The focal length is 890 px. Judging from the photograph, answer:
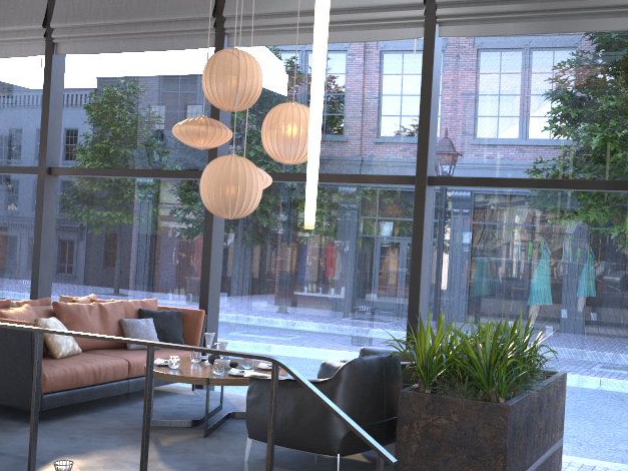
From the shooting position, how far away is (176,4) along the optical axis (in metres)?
8.52

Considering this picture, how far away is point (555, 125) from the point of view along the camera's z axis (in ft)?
23.3

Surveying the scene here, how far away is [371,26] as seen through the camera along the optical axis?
7681 mm

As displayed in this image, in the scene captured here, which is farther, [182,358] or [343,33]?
[343,33]

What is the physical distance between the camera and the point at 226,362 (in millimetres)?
6702

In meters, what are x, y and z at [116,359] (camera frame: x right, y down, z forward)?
(-1.59, 1.00, 7.21)

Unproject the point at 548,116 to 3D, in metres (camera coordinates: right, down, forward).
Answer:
(1.90, -0.96, 7.14)

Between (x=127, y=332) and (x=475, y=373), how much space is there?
3532 millimetres

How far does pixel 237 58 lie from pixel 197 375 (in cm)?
236

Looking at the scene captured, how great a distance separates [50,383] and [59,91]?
12.9 feet

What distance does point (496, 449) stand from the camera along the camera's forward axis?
5.21 m

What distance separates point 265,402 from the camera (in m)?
5.54

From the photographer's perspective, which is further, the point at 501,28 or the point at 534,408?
the point at 501,28

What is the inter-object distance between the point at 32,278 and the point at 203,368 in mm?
3304

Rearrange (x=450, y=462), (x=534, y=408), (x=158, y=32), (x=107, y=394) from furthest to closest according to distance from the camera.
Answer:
(x=158, y=32) → (x=107, y=394) → (x=534, y=408) → (x=450, y=462)

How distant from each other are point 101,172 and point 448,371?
181 inches

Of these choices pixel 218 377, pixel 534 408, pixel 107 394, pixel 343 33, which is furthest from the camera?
pixel 343 33

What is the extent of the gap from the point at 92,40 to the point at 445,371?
539cm

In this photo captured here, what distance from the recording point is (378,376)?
218 inches

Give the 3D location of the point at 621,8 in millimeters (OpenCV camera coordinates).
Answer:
(2349, -1733, 6726)

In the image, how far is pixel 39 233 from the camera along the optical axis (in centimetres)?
921

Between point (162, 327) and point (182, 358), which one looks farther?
point (162, 327)

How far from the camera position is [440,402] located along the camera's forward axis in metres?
5.37
